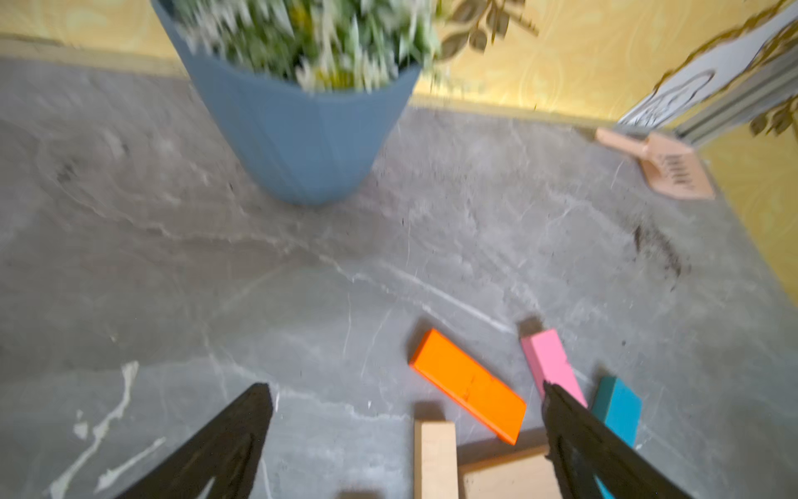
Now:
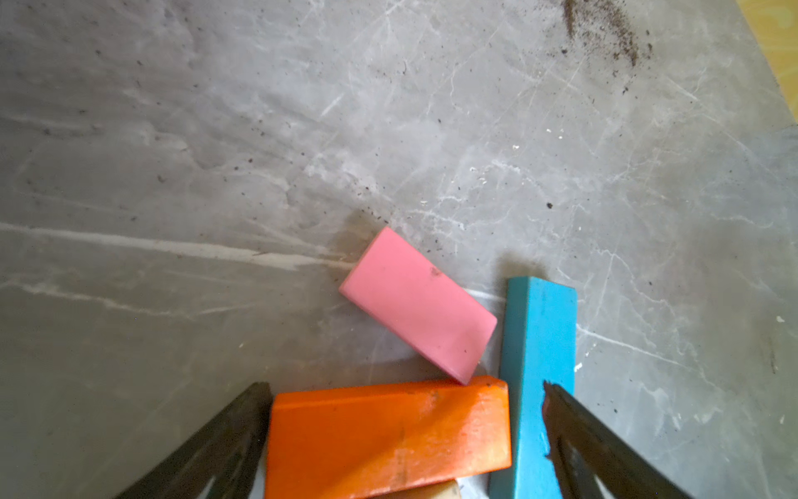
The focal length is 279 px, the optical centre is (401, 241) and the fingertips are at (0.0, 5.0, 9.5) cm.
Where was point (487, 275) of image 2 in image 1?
[588, 369]
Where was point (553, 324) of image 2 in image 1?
[625, 408]
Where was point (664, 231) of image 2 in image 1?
[700, 385]
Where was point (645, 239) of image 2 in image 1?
[686, 386]
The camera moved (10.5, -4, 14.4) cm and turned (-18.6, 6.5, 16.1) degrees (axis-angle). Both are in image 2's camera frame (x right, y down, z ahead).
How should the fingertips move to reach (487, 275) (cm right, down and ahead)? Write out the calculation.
Same point in image 1: (588, 369)
Lens distortion: small
With the camera's turn undone = (588, 369) rotated by (18.6, -6.5, -16.1) degrees = (549, 222)
Disparity in x = 549 − 487 = 62 px
Pixels from centre = 549 − 401 = 148 px
Depth = (focal length × move right − pixels from centre × move ahead) / disparity = (279 × 10.5 − 148 × 14.4) / 62 = (2929.5 − 2131.2) / 62 = 798.3 / 62 = 12.9 cm
Right of the camera = (x − centre x) × depth / focal length = (487 − 401) × 12.9 / 279 = 4.0 cm
Down from the camera = (y − centre y) × depth / focal length = (275 − 241) × 12.9 / 279 = 1.6 cm
From the fingertips = (right, down, depth) − fingertips = (4.0, 1.6, 12.9) − (0.0, 5.0, 9.5) = (4.0, -3.4, 3.4) cm
Between the fingers? no
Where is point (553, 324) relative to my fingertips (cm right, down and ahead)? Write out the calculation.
Same point in image 1: (625, 408)
Lens distortion: small, but non-square pixels can throw off triangulation
Depth ≈ 12.6 cm
Right of the camera ≈ 6.9 cm
Down from the camera ≈ 3.5 cm
From the fingertips = (right, down, depth) − fingertips = (6.9, 3.5, 12.6) − (0.0, 5.0, 9.5) = (6.9, -1.5, 3.1) cm
Between the fingers? no
